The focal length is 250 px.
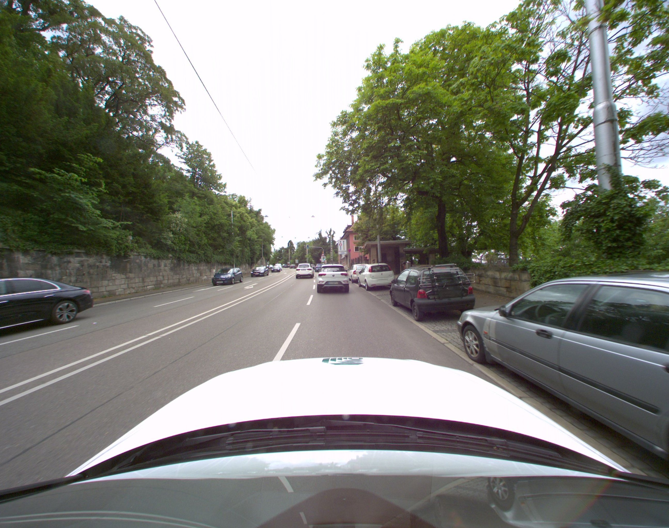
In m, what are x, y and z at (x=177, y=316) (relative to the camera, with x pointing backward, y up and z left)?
(-8.09, -1.73, 5.23)

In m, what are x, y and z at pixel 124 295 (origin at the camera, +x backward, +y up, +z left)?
(-14.40, -1.85, 12.36)

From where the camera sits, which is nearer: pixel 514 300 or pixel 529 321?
pixel 529 321

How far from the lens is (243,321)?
6989 millimetres

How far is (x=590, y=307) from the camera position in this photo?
2.27 m

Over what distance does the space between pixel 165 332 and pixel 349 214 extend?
31.0 ft

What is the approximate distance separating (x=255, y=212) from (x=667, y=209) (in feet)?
212

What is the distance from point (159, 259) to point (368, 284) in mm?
15000

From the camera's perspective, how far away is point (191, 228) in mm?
21554

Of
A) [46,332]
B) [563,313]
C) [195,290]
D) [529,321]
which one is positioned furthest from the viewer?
[195,290]

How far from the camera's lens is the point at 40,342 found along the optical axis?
550 centimetres

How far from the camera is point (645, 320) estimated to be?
6.80ft

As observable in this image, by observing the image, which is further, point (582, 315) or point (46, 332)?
point (46, 332)

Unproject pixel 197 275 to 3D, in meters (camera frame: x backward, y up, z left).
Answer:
(-23.23, -1.23, 13.18)

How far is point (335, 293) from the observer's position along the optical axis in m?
13.3

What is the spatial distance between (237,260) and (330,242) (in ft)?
144

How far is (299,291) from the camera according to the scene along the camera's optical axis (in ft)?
48.4

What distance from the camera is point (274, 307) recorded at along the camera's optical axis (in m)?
9.10

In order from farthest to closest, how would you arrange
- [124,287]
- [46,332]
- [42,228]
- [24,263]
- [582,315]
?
[124,287], [42,228], [24,263], [46,332], [582,315]

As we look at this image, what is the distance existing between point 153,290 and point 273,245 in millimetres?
57840

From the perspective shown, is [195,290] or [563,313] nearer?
[563,313]

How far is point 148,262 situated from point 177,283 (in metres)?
3.58

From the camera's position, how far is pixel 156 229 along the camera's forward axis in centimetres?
1734
